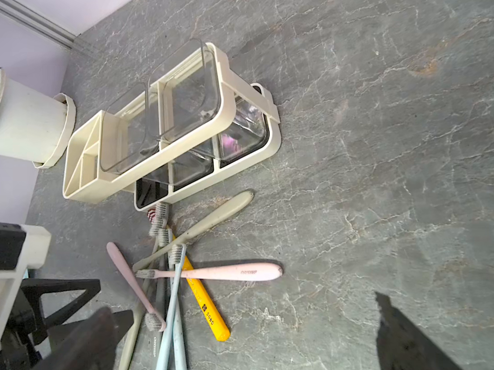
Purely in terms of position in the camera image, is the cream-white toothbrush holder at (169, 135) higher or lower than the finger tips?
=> higher
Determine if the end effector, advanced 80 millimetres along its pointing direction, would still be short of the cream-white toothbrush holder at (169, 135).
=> yes
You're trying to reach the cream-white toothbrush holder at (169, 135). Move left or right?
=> left
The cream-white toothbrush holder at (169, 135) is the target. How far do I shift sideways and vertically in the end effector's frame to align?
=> 71 millimetres left, 21 millimetres down
